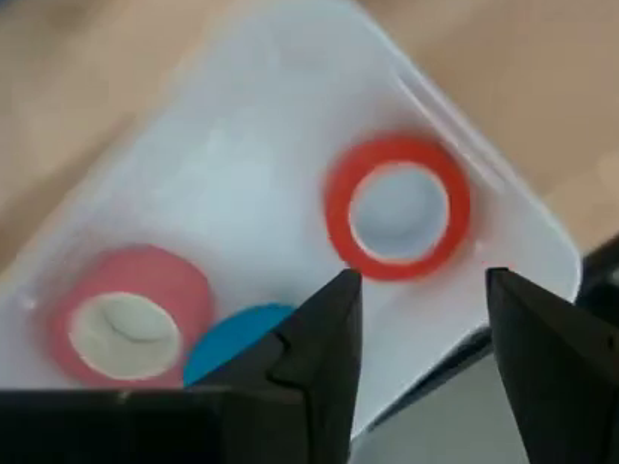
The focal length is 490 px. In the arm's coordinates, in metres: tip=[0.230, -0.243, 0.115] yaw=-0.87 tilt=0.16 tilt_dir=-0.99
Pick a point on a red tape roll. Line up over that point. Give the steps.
Red tape roll: pixel (396, 151)
Spot straight below the gripper: (361, 151)
Gap right in the image ≈ 0.015 m
Gap up in the image ≈ 0.001 m
Image right, in the arm's axes = (cos(yaw), sin(yaw)) = (cos(-0.87), sin(-0.87)) = (0.645, -0.764)
Image up, in the arm's axes = (-sin(yaw), cos(yaw)) = (0.764, 0.645)
Move = gap right × image right + gap up × image up = 0.015 × (0.645, -0.764) + 0.001 × (0.764, 0.645) = (0.010, -0.011) m
Target = tip + move = (0.230, -0.243) + (0.010, -0.011) = (0.240, -0.254) m
Length of the move = √(0.010² + (-0.011)²) = 0.015 m
Lined up before the move (within 0.02 m)? 0.015 < 0.02, so yes
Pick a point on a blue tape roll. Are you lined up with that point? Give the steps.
Blue tape roll: pixel (243, 328)
Spot straight below the gripper: (361, 151)
Gap right in the image ≈ -0.056 m
Gap up in the image ≈ -0.071 m
Image right, in the arm's axes = (cos(yaw), sin(yaw)) = (cos(-0.87), sin(-0.87)) = (0.645, -0.764)
Image up, in the arm's axes = (-sin(yaw), cos(yaw)) = (0.764, 0.645)
Move = gap right × image right + gap up × image up = -0.056 × (0.645, -0.764) + (-0.071) × (0.764, 0.645) = (-0.090, -0.003) m
Target = tip + move = (0.230, -0.243) + (-0.090, -0.003) = (0.140, -0.246) m
Length of the move = √((-0.090)² + (-0.003)²) = 0.090 m
Lined up (within 0.02 m)? 0.090 ≥ 0.02, so no
